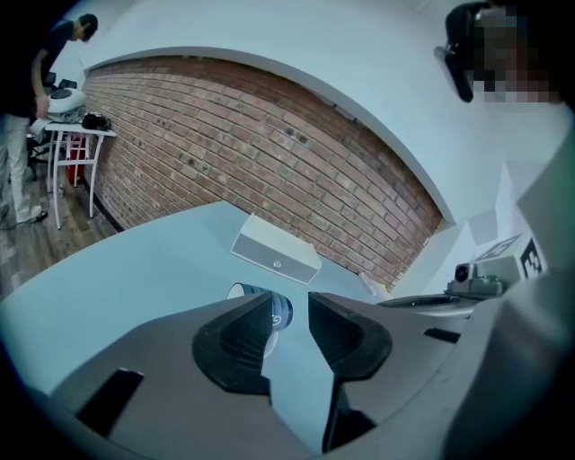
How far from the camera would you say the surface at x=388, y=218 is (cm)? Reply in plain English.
From the lens, the surface at x=388, y=218 is about 65.0 cm away.

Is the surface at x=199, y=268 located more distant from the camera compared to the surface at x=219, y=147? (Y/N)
N

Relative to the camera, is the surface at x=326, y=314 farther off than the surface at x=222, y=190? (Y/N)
N

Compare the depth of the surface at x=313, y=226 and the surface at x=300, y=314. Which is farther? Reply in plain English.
In this photo, of the surface at x=313, y=226 and the surface at x=300, y=314, the more distant one is the surface at x=313, y=226.

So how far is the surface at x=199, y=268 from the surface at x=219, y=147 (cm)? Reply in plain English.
distance from the surface at x=199, y=268 to the surface at x=219, y=147 is roughly 58.1 cm

